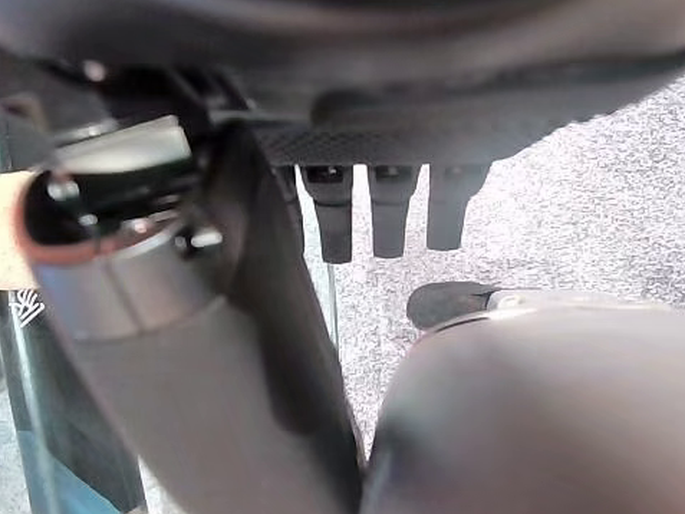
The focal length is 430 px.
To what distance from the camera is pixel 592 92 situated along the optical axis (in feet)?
0.203

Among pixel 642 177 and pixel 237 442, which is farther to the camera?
pixel 642 177

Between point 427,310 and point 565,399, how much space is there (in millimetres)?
550

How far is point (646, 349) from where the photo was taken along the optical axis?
0.264 feet

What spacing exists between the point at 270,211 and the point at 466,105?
32 millimetres

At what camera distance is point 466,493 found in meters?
0.064

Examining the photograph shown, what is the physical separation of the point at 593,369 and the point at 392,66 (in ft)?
0.208

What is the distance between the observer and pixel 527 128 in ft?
0.229

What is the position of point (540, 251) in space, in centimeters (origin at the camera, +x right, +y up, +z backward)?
(27.2, 0.7, -59.4)

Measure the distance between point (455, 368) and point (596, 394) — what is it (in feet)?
0.077

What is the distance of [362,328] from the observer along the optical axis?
0.641m

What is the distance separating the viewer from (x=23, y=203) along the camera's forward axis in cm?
6.2

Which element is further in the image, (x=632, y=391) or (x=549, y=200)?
(x=549, y=200)

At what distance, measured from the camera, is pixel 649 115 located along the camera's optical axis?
583 millimetres

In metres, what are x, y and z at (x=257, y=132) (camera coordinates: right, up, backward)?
(-0.013, 0.018, -0.066)

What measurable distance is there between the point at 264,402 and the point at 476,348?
0.132ft

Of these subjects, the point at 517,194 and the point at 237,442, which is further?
the point at 517,194

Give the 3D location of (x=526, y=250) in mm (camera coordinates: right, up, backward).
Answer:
(254, 9, -599)

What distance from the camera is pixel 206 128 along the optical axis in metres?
0.061

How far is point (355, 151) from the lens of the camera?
0.242 feet

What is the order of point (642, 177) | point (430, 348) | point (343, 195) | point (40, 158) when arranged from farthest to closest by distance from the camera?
point (642, 177)
point (40, 158)
point (343, 195)
point (430, 348)

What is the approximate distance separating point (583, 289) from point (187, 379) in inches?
24.60

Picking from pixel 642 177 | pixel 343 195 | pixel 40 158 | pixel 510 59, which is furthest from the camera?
pixel 642 177
